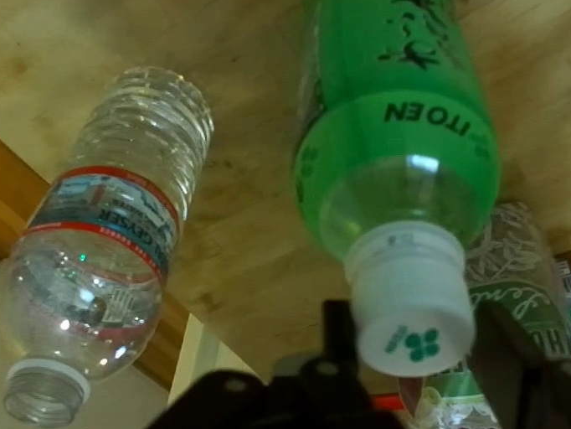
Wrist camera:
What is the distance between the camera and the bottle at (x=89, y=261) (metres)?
0.232 meters

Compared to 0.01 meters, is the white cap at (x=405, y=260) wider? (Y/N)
Y

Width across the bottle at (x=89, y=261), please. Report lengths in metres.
0.056 meters

